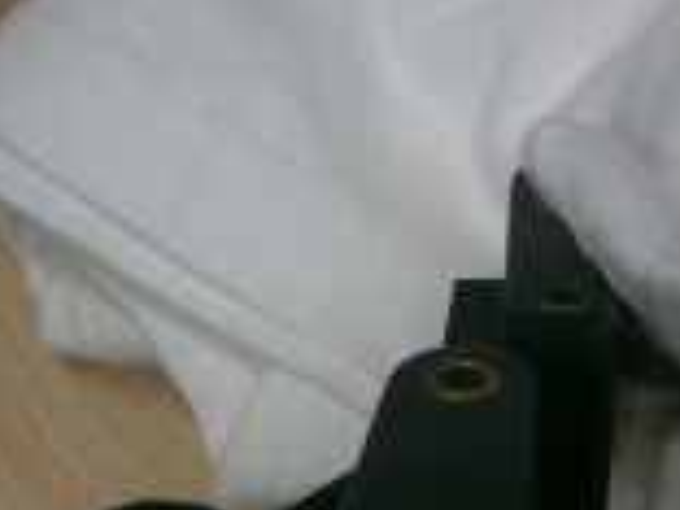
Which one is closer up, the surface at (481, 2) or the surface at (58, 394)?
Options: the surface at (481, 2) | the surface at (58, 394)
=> the surface at (481, 2)
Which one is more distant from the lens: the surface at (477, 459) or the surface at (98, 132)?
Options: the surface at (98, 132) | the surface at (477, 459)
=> the surface at (98, 132)
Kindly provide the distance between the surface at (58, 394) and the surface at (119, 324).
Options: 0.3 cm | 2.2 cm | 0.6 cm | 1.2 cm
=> 2.2 cm
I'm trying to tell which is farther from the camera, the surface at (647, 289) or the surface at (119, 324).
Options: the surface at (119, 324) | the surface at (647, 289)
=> the surface at (119, 324)
